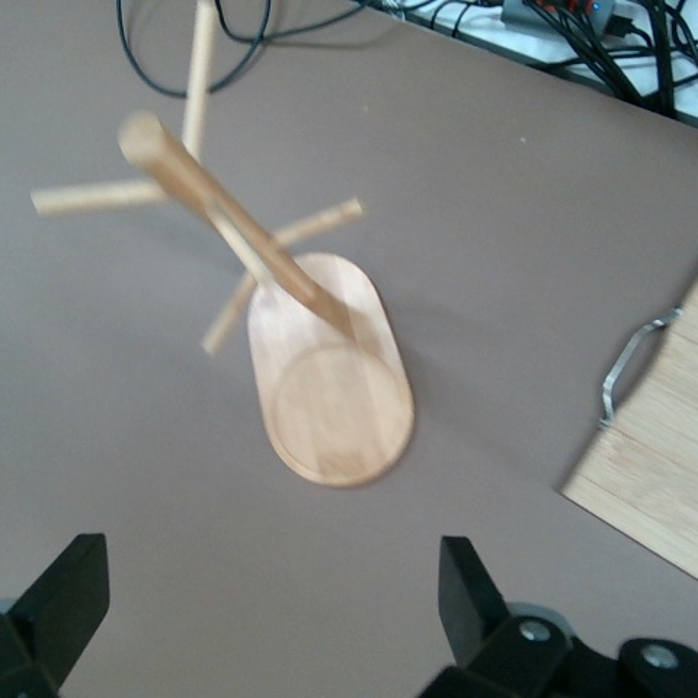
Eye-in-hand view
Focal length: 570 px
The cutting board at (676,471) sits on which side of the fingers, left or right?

Right

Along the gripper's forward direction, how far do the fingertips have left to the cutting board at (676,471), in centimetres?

~25.9 cm

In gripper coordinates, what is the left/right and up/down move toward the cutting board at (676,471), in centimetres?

Right: 29.1 cm, down: 5.0 cm

